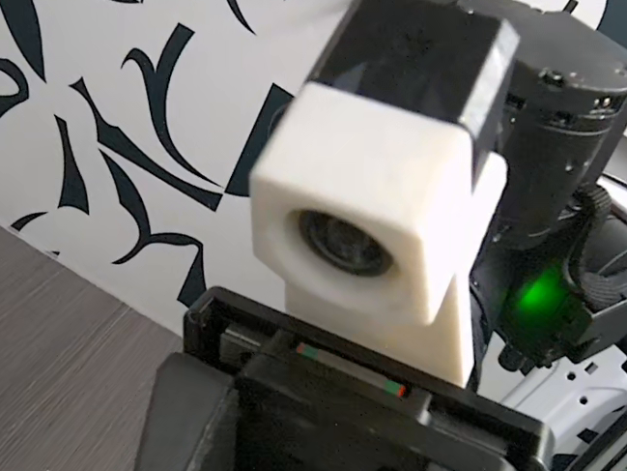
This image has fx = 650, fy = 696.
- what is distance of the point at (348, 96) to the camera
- Looks like 10.8 centimetres.
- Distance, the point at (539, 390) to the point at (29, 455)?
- They're about 42.6 centimetres apart.
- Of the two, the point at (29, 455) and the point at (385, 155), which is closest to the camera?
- Looks like the point at (385, 155).
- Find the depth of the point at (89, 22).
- Around 75.0 centimetres.
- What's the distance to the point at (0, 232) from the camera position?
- About 77.0 centimetres.
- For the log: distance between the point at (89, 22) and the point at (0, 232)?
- ~25.0 centimetres
